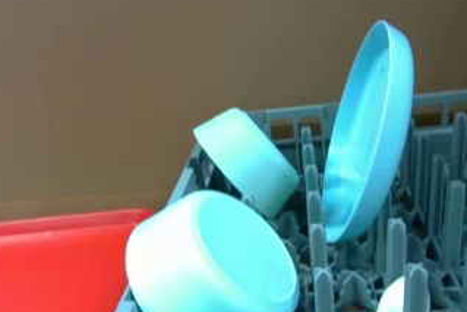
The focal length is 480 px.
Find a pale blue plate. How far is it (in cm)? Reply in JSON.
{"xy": [365, 194], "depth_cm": 33.0}
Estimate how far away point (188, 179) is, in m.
0.412
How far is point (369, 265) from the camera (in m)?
0.409
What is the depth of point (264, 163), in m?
0.422
